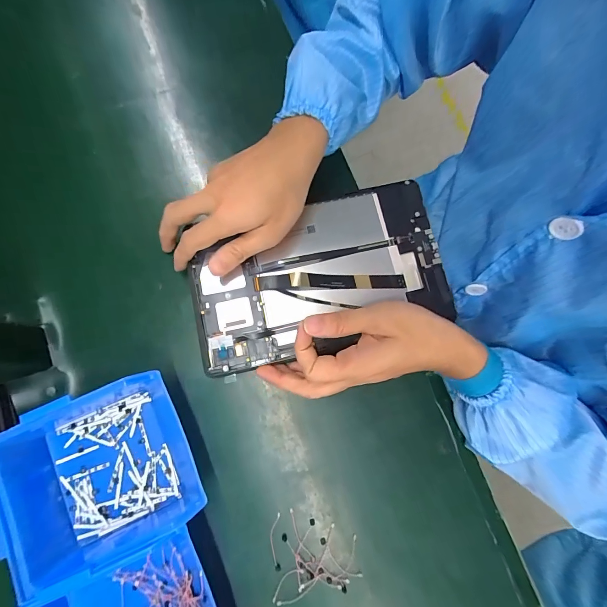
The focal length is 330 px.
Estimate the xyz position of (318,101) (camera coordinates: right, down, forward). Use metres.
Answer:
(0.013, -0.174, 0.287)

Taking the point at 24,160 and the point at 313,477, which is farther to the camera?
the point at 24,160

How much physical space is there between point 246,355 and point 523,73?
0.314m

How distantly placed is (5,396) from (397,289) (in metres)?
0.384

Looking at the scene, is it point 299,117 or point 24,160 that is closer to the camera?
point 299,117

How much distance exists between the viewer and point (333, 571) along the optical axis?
303 mm

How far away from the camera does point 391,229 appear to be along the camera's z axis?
336mm

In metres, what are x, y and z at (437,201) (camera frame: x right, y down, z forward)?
(0.166, -0.126, 0.413)

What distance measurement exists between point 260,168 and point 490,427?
0.954 ft

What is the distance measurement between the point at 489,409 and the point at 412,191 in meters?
0.215

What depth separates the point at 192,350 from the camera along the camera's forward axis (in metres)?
0.337

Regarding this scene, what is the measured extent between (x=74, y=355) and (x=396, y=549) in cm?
36.2

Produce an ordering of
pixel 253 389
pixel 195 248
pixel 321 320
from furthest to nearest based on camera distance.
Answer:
pixel 253 389 → pixel 195 248 → pixel 321 320

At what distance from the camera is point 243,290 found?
32.3cm

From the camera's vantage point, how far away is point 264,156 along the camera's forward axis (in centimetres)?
28.4

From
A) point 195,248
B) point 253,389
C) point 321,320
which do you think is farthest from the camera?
point 253,389

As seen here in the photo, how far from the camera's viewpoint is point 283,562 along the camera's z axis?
11.86 inches

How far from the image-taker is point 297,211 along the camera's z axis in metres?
0.302

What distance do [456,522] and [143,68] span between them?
591 millimetres

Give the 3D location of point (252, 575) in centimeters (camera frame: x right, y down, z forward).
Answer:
(-4.7, 24.7, 30.3)

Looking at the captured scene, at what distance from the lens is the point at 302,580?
0.298 meters

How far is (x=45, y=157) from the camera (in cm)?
36.5

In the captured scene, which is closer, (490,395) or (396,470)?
(490,395)
